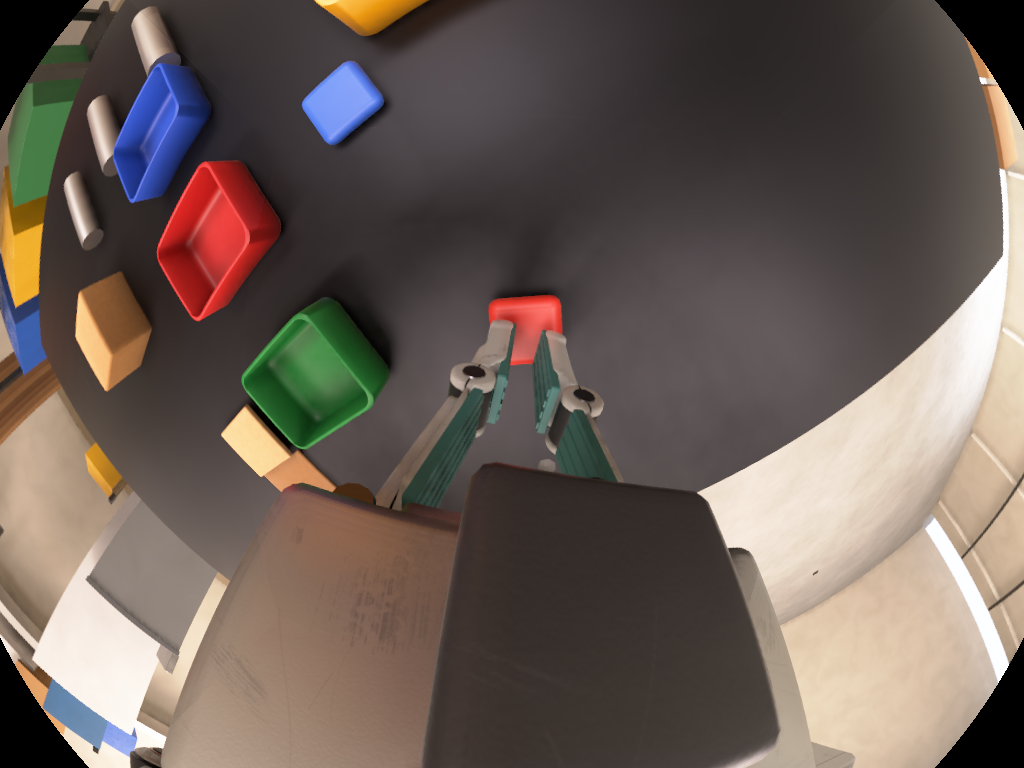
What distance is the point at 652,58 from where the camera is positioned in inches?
4.43

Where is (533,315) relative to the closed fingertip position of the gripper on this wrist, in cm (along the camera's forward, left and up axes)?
(0.9, -0.6, 2.5)

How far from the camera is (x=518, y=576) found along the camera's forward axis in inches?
1.00

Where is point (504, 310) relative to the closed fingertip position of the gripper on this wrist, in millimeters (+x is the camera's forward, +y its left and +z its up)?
(8, 10, 27)

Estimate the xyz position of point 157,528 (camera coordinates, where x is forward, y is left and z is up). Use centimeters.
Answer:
(92.7, 173.7, -70.8)

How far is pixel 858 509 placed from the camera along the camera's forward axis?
4.971 feet

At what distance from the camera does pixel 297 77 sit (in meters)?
0.116

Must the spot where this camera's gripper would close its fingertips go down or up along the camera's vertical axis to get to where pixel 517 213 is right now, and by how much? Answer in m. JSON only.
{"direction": "up", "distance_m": 0.077}

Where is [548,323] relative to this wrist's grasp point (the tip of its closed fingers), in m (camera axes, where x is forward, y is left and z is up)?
(0.011, -0.014, 0.021)

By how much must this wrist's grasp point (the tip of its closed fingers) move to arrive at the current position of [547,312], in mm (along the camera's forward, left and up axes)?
(8, -13, 26)

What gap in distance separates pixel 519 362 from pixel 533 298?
0.038 meters

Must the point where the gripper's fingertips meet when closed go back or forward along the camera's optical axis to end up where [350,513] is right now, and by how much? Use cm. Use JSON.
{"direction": "back", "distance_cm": 12.4}

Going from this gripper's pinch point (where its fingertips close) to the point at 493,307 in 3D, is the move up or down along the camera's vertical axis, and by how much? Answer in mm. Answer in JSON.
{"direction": "up", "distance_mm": 29}

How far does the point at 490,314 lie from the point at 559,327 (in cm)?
3.8

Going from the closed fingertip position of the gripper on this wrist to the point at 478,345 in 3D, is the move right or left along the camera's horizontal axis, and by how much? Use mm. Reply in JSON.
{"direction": "left", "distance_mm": 26}

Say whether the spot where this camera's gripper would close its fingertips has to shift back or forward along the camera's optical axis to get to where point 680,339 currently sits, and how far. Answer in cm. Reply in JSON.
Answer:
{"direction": "forward", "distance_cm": 2.4}

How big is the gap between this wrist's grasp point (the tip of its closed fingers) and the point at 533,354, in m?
0.022

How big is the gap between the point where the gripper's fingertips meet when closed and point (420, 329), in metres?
0.070

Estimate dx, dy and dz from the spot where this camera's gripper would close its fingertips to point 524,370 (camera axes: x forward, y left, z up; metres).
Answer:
(0.040, -0.002, -0.004)

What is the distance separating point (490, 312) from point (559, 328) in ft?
0.127
